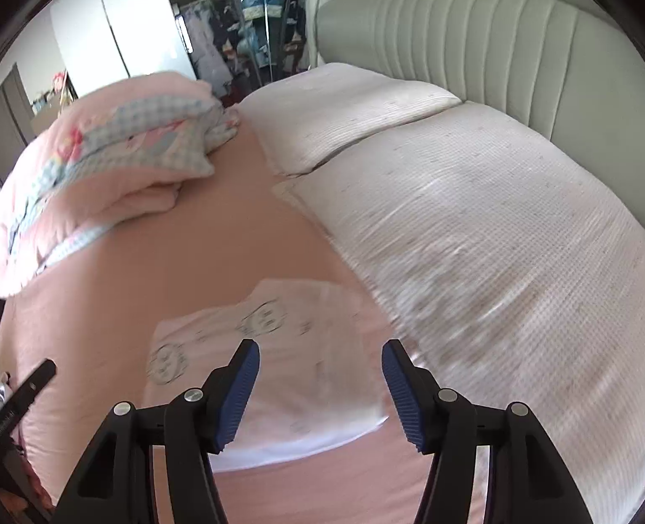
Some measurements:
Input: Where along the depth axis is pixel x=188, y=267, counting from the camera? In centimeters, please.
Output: 32.4 cm
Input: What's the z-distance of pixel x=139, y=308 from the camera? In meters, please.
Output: 0.296 m
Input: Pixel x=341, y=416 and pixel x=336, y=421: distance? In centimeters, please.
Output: 0.6 cm
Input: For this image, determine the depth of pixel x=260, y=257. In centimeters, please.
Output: 30.8 cm
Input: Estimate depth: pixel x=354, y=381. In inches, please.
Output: 7.0 in
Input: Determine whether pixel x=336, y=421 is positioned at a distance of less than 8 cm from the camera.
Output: no
